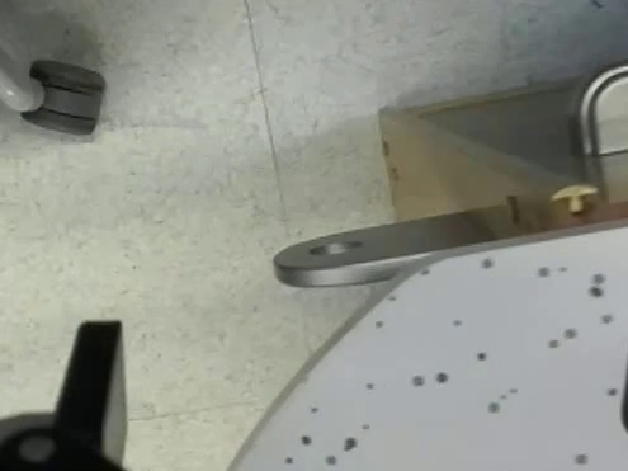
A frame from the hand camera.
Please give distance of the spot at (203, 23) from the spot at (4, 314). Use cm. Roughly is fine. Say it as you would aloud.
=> Thirty-one centimetres.
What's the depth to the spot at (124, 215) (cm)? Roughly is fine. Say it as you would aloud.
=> Eighty centimetres.
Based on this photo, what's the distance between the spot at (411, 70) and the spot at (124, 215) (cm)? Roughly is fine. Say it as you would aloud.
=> Twenty-seven centimetres.
